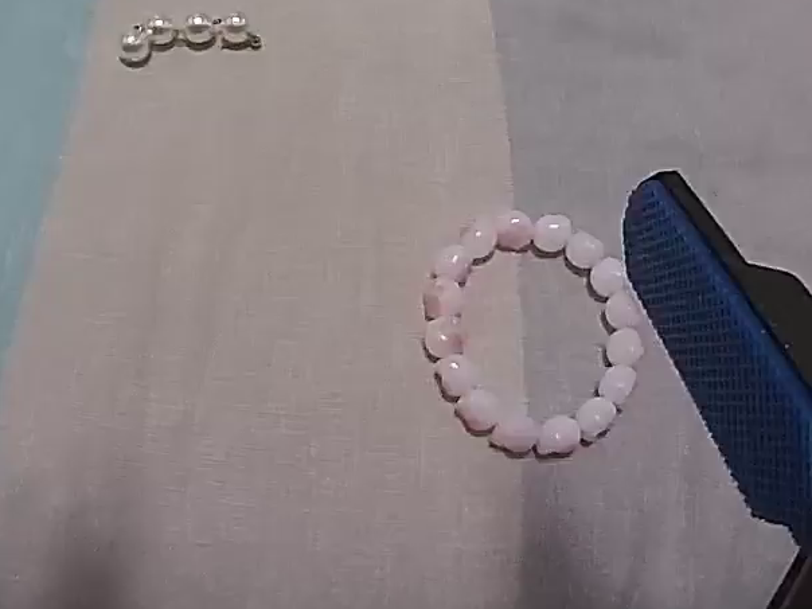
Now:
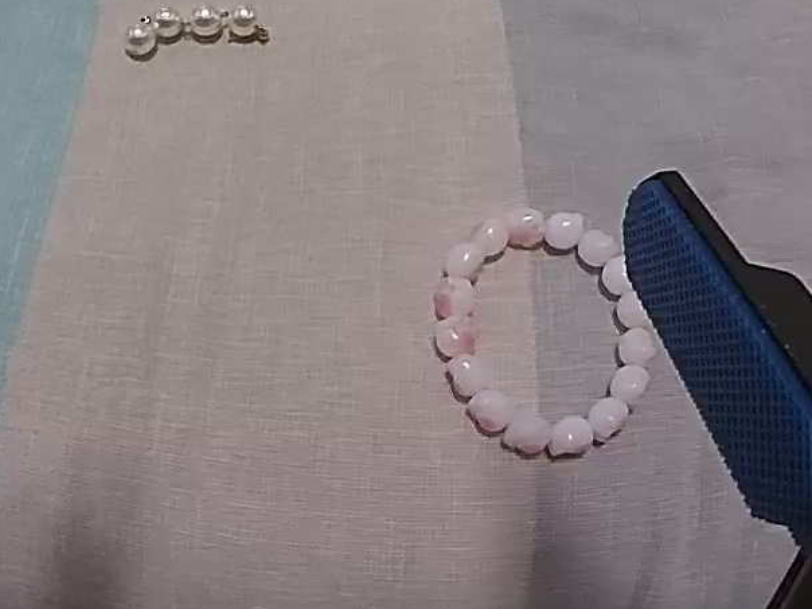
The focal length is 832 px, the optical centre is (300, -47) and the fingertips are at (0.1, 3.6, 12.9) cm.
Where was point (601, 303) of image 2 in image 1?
[589, 305]
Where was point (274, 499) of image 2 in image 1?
[265, 496]
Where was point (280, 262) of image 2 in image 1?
[270, 264]
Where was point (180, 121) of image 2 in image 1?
[174, 126]
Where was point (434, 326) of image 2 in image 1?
[423, 326]
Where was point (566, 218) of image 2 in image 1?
[554, 220]
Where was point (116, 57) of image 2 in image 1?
[110, 63]
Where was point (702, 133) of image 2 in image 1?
[690, 134]
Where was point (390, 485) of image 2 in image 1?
[379, 483]
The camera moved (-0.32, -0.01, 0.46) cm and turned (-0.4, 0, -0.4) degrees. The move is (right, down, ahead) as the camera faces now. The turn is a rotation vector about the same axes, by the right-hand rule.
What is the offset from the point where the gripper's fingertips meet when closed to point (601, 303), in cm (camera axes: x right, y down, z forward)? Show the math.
Same point in image 1: (589, 305)
Lens distortion: too large to triangulate
Depth by eye ~ 21.7 cm
Right of the camera ~ 8.9 cm
Down from the camera ~ 10.3 cm
From the fingertips = (right, down, depth) - fingertips = (8.9, 10.3, 21.7) - (0.1, 3.6, 12.9) = (8.8, 6.7, 8.8) cm
If I closed now, would that point be between the fingertips? no
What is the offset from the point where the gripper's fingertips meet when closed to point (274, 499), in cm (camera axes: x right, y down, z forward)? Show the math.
Same point in image 1: (265, 496)
Lens distortion: too large to triangulate
Depth by eye ~ 18.0 cm
Right of the camera ~ -0.6 cm
Down from the camera ~ 14.0 cm
From the fingertips = (right, down, depth) - fingertips = (-0.6, 14.0, 18.0) - (0.1, 3.6, 12.9) = (-0.7, 10.4, 5.1) cm
If I closed now, would that point be between the fingertips? no
